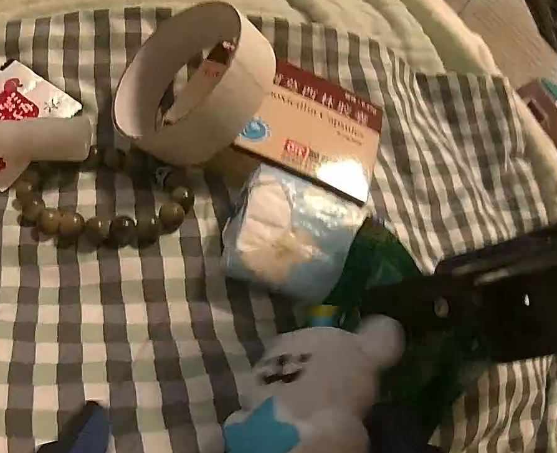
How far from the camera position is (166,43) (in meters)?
0.19

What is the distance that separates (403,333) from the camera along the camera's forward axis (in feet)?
0.40

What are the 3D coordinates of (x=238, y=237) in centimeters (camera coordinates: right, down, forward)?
(-1.6, 0.4, 15.3)

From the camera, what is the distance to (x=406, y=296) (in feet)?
0.38

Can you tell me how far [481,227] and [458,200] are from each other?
2.5 cm

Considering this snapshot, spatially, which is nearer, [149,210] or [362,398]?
[362,398]

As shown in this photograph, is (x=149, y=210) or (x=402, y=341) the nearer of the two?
(x=402, y=341)

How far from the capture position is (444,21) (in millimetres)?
322

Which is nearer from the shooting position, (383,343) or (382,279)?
(383,343)

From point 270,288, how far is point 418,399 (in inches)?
2.94

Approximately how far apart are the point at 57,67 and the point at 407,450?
235mm

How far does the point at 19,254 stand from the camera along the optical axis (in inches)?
5.53

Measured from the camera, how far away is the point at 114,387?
0.12 metres

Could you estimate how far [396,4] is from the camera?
315 mm

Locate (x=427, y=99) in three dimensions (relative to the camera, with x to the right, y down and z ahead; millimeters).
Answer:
(128, -113, 302)

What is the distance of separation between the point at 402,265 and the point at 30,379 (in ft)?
0.48

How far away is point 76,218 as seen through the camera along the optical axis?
15.0 centimetres

